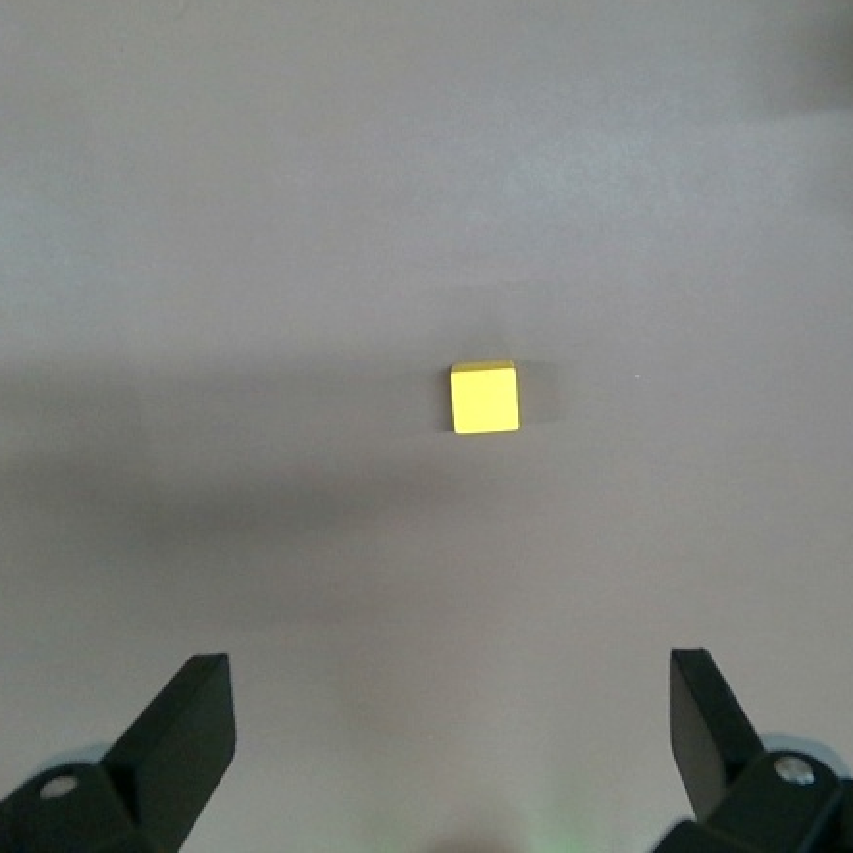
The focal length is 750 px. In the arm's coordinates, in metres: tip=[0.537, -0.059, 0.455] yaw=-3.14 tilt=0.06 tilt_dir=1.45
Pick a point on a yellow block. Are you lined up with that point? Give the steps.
Yellow block: at (482, 386)
Spot straight below the gripper: (485, 380)
Gap right in the image: about -0.002 m
Gap up in the image: about -0.004 m
Image right, in the arm's axes = (cos(yaw), sin(yaw)) = (cos(-3.14), sin(-3.14)) = (-1.000, -0.002)
Image up, in the arm's axes = (-sin(yaw), cos(yaw)) = (0.002, -1.000)
Move = gap right * image right + gap up * image up = -0.002 * (-1.000, -0.002) + (-0.004) * (0.002, -1.000) = (0.002, 0.004) m
New position = tip + move = (0.537, -0.059) + (0.002, 0.004) = (0.539, -0.055) m
Length of the move = sqrt(0.002^2 + 0.004^2) = 0.004 m
Lined up (within 0.02 m)? 0.004 < 0.02, so yes
